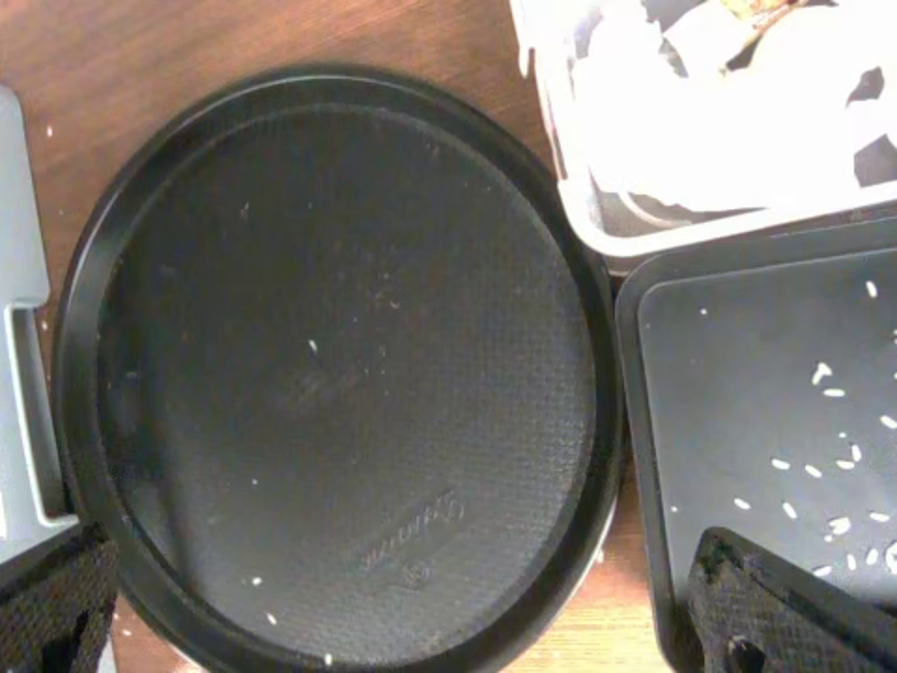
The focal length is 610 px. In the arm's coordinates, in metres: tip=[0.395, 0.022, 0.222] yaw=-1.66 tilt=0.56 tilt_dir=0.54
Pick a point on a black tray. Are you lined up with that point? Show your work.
Black tray: at (748, 309)
Going straight down, the gripper lands at: (556, 413)
Offset right in the image ≈ 0.085 m
Offset up in the image ≈ 0.051 m
Image right, in the arm's axes = (cos(yaw), sin(yaw)) = (cos(-1.66), sin(-1.66)) = (-0.089, -0.996)
Image up, in the arm's axes = (-sin(yaw), cos(yaw)) = (0.996, -0.089)
Move = offset right × image right + offset up × image up = 0.085 × (-0.089, -0.996) + 0.051 × (0.996, -0.089) = (0.043, -0.089) m
New position = tip + move = (0.395, 0.022) + (0.043, -0.089) = (0.438, -0.067) m
Distance to move = √(0.043² + (-0.089)²) = 0.099 m
Lined up (within 0.02 m)? 0.099 ≥ 0.02, so no
